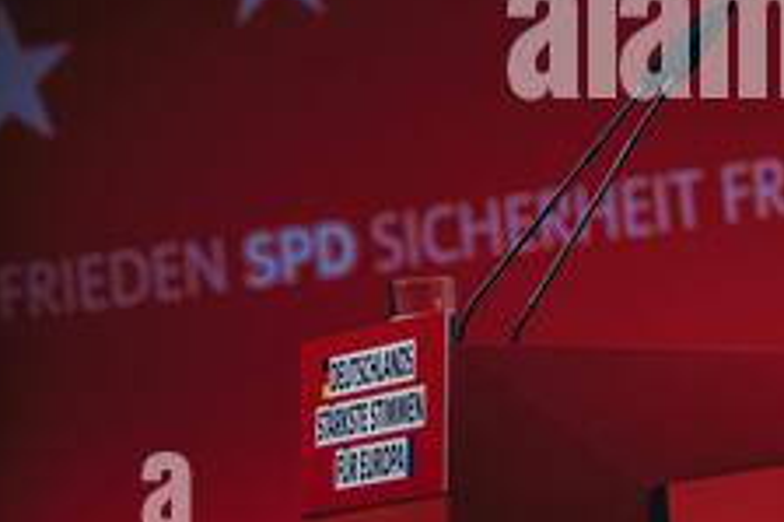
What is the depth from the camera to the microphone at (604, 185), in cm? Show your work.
Opposite edges: (697, 16), (462, 338)
Physical size across the line of sight ≈ 34.9 cm
Size in the image = √((697 - 462)² + (338 - 16)²) = 399 px
Focal length ≈ 7460 px
Depth = focal length · physical size / size in the image = 7460 · 34.9 / 399 = 652.5 cm
